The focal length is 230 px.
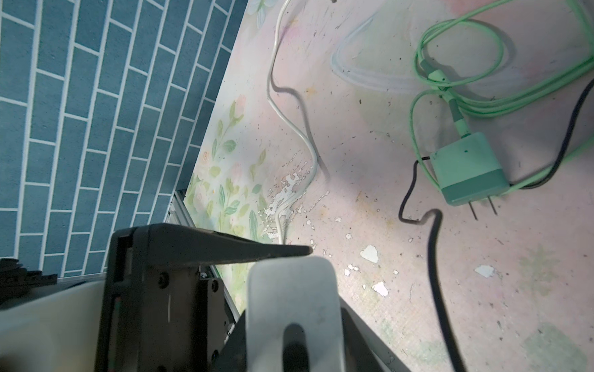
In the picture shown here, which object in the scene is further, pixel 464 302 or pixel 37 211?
pixel 37 211

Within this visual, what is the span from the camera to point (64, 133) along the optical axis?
45.3cm

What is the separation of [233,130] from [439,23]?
375mm

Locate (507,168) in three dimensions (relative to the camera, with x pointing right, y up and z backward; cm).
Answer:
(17.3, 1.3, -19.0)

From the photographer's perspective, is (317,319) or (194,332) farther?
(194,332)

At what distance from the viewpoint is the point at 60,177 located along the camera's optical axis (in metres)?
0.482

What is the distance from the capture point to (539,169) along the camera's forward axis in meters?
0.178

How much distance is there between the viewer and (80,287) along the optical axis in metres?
0.098

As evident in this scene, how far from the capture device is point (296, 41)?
0.378m

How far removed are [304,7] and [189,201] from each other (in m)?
0.486

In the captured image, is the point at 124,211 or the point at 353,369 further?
the point at 124,211

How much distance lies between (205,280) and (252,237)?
0.833 ft

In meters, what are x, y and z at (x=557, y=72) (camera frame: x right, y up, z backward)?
(0.198, 0.081, -0.178)

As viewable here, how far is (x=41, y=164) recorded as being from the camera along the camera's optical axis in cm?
45.3

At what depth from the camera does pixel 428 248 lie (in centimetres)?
22.1

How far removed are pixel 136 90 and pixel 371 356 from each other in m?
0.618

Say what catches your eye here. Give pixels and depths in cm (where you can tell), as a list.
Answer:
- light green charger (470, 171): 18.2 cm
- black cable (433, 259)

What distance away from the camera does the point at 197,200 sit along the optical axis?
56.7cm
